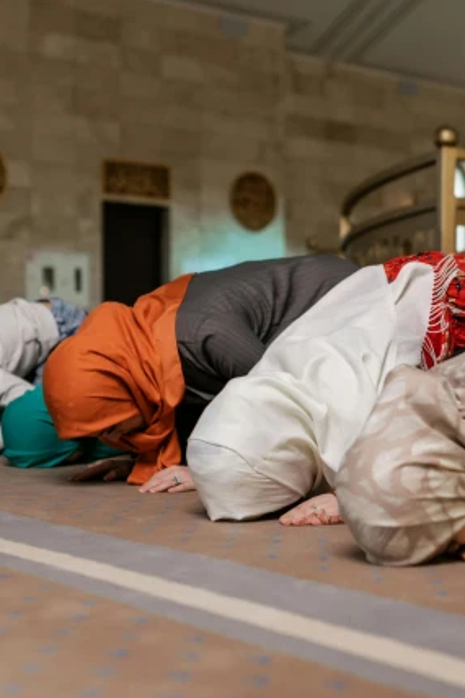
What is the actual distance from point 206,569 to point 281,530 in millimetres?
324

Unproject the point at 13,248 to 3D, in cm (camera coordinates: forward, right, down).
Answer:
(826, -171, -78)

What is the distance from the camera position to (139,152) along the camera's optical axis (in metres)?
8.94

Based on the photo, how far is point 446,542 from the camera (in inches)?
58.8

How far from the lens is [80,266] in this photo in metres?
8.61

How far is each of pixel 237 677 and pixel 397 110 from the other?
10360mm

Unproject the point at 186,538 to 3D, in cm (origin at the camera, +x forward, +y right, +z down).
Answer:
(174, -8, 32)

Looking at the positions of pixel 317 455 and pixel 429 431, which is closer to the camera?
pixel 429 431

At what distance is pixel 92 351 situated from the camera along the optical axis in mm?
2280

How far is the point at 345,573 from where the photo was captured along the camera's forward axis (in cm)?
146

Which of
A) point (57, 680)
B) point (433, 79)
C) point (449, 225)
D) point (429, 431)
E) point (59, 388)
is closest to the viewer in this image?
point (57, 680)

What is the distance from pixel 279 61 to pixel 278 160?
92cm

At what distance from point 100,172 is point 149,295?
647 centimetres

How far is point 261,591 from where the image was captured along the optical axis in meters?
1.37

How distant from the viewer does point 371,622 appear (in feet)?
3.98

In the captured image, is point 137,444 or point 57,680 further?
point 137,444

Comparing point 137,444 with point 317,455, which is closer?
point 317,455

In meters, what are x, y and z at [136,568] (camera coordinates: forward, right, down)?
(1.51, -0.14, 0.32)

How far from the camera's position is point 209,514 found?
1922 mm

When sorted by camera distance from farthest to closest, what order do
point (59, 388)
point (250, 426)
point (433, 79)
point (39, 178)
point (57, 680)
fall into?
1. point (433, 79)
2. point (39, 178)
3. point (59, 388)
4. point (250, 426)
5. point (57, 680)

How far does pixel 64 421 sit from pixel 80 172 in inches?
259

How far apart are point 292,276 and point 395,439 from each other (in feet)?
3.38

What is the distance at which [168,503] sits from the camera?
84.9 inches
